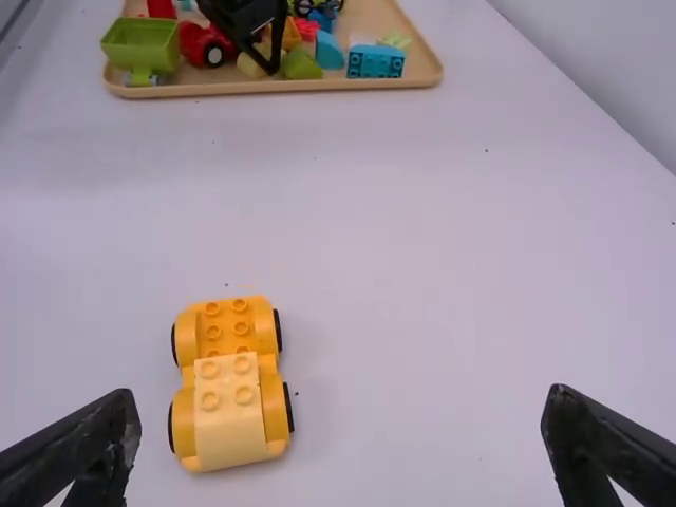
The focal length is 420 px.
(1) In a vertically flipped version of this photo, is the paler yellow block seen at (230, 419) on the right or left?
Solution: left
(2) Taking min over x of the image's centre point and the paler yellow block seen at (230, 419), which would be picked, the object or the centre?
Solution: the object
